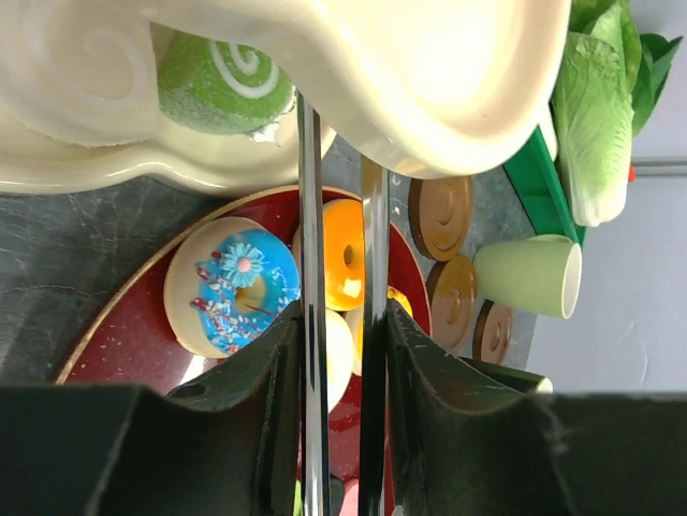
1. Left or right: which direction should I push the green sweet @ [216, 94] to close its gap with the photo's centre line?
right
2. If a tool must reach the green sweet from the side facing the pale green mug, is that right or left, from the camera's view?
right
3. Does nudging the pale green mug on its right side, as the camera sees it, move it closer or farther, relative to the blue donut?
closer
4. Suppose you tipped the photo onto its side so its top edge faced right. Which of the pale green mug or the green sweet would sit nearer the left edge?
the pale green mug
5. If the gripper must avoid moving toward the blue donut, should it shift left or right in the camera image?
right
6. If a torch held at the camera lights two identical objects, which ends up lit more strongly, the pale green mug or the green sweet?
the green sweet
